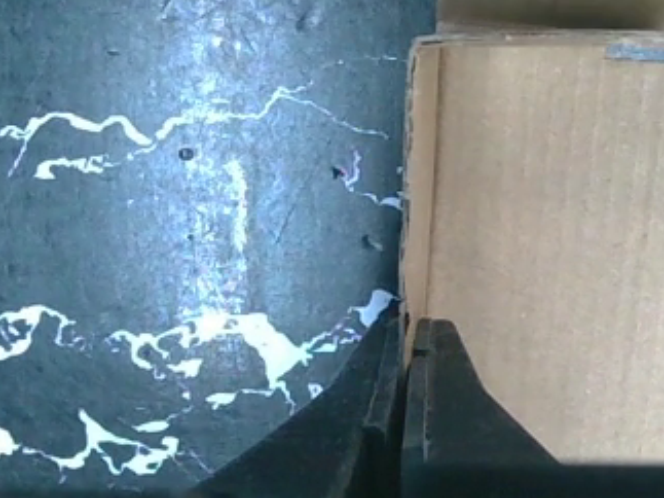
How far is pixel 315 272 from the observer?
0.166m

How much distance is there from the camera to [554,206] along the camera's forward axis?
155mm

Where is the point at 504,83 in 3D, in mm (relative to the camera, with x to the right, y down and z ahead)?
(30, -29, 151)

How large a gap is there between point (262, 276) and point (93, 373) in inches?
1.49

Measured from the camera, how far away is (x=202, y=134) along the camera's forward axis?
0.533 feet

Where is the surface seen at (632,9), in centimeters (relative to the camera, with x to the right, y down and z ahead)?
(5.3, -4.2, 15.0)

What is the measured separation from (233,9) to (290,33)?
11 mm

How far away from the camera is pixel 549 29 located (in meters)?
0.151

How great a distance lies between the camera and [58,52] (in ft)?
0.532

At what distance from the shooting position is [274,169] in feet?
0.533

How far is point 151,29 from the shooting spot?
0.159 meters

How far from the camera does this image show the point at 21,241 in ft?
0.562

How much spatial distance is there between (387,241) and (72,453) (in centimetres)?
7.4

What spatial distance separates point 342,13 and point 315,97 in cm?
1.5

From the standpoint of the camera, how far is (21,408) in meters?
0.179

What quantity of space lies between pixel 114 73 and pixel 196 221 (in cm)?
2.9

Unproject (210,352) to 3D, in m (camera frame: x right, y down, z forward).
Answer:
(-0.022, 0.019, 0.172)
